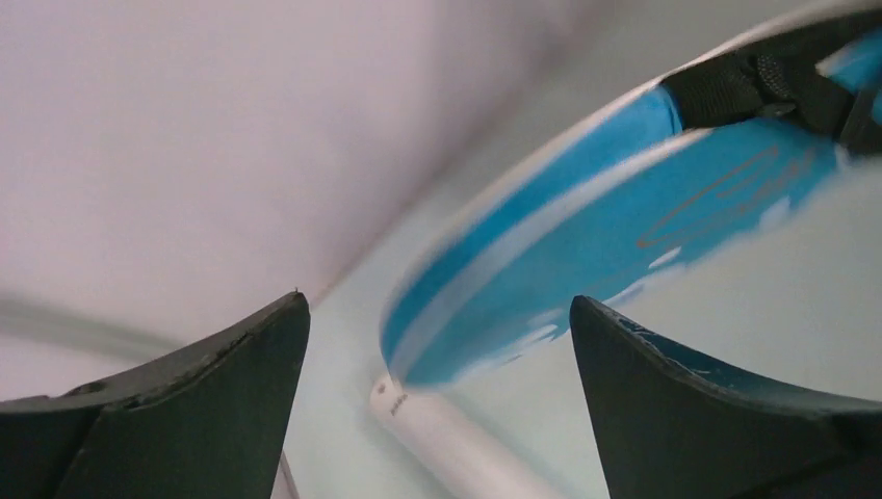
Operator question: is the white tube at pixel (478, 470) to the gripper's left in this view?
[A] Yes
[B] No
B

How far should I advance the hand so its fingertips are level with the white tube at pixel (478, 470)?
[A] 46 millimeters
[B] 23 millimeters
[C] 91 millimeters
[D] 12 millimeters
B

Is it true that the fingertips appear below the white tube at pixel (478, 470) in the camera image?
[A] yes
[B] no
B

